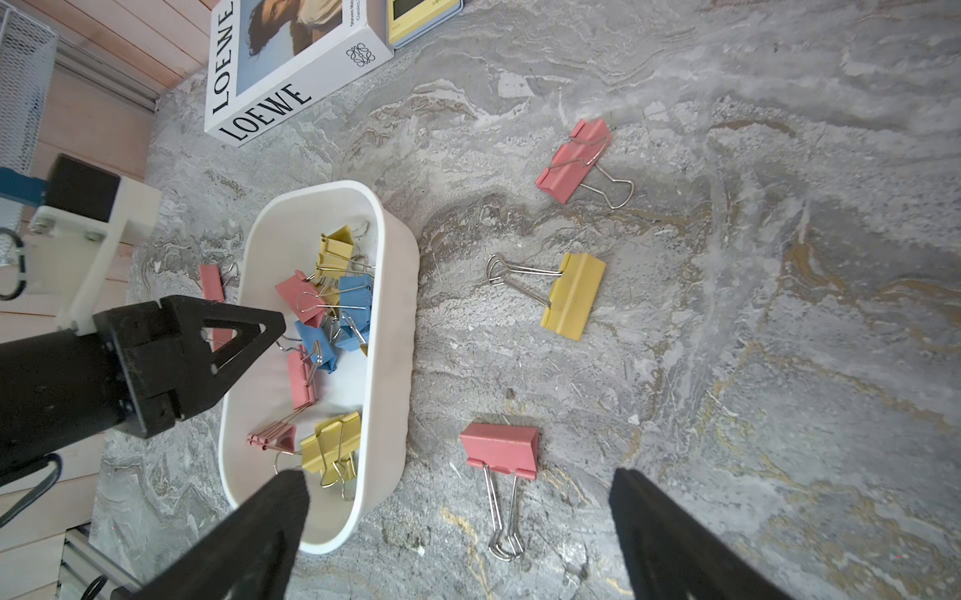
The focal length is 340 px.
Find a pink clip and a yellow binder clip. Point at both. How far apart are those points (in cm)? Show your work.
Pink clip: at (502, 446), depth ≈ 22.6 cm
Yellow binder clip: at (568, 303), depth ≈ 21.3 cm
Gap in the image plane ≈ 9.9 cm
Depth gap = 22.6 - 21.3 = 1.3 cm
Distance = sqrt(gap in the image plane^2 + depth gap^2) = sqrt(9.9^2 + 1.3^2) = 10.0 cm
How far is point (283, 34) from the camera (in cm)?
37.3
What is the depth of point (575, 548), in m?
0.21
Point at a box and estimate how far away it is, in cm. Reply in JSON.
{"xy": [288, 48], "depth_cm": 36.4}
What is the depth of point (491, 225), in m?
0.27
